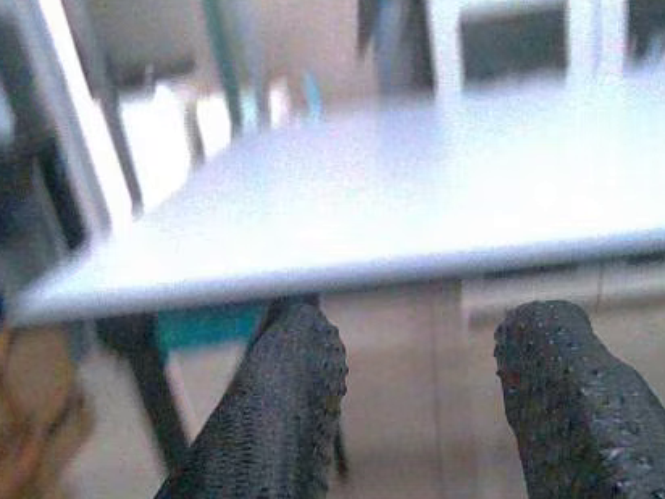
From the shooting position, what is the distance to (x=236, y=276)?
49.1cm

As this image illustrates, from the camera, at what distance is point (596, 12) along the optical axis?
1.358m

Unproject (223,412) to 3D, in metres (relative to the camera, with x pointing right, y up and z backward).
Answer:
(-0.013, -0.019, -0.076)

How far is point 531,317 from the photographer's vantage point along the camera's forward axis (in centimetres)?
9.7

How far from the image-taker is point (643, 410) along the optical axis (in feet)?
0.218

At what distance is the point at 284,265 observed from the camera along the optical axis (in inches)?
19.40

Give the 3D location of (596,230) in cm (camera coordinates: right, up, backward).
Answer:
(17.9, 1.3, -44.3)

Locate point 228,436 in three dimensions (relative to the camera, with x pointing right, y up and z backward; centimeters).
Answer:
(-1.1, -1.9, -6.7)

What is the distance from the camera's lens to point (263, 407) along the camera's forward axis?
2.85 inches

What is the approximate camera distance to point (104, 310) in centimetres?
49.9

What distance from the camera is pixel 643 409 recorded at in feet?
0.219

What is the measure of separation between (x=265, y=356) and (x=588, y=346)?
0.042 meters

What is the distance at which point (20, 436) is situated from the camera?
3.520 ft
